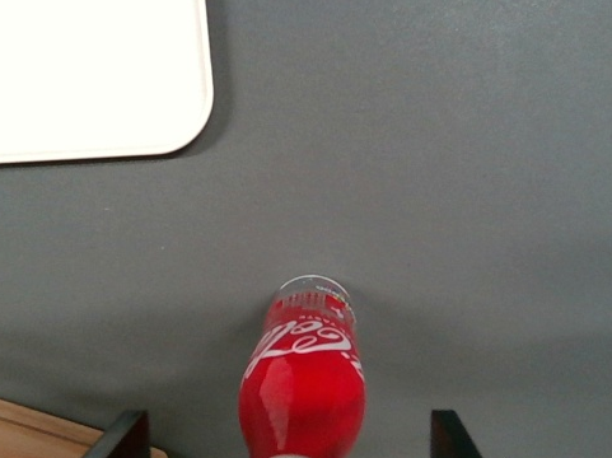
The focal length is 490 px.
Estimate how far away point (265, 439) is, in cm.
16.1
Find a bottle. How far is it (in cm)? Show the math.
Pixel: (302, 395)
Endpoints: (240, 415), (362, 418)
Apparent size = √((362 − 240)² + (418 − 415)²) = 122 px
True size ≈ 4.6 cm
Distance from the camera = focal length × true size ÷ apparent size = 490 × 4.6 ÷ 122 = 18.5 cm
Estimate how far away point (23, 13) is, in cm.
26.9
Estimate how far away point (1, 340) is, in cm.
31.1
